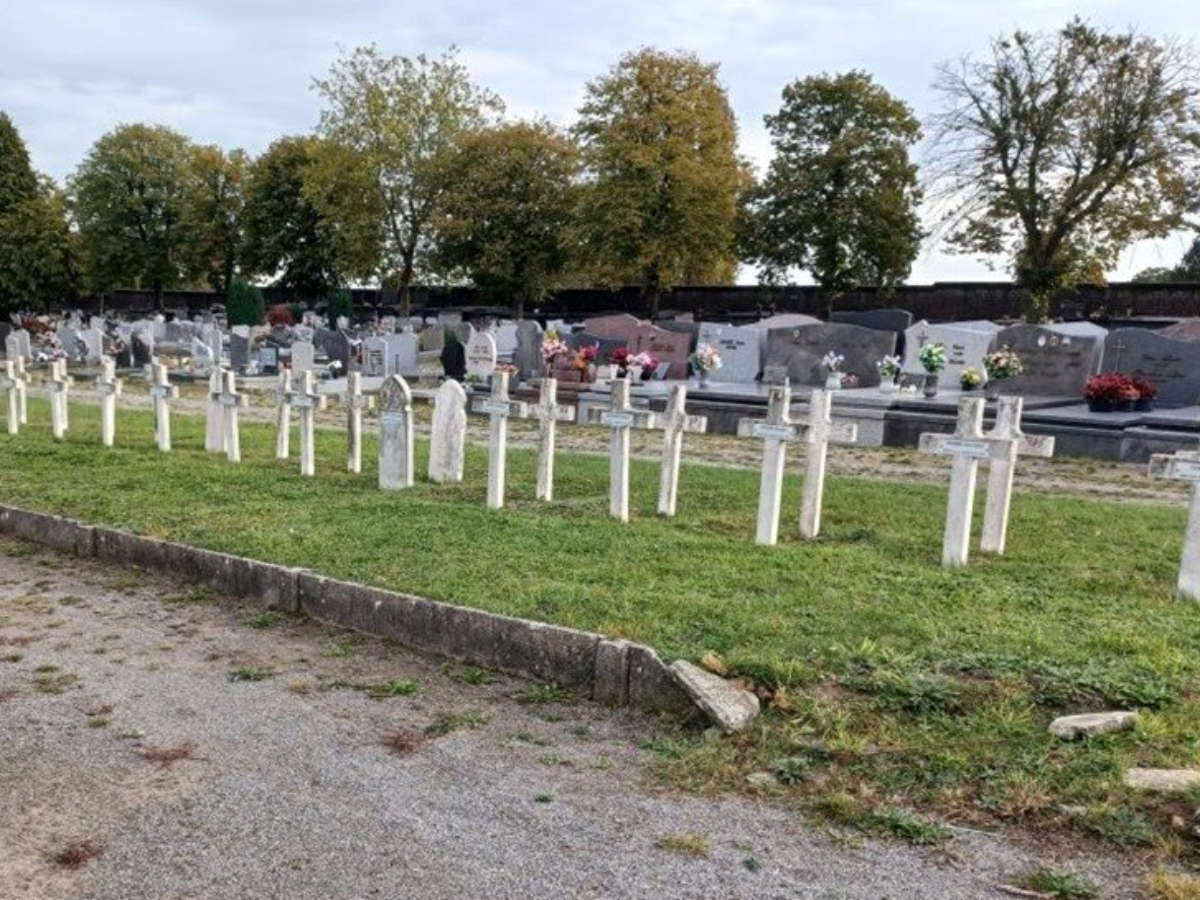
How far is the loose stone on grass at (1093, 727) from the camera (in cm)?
421.5
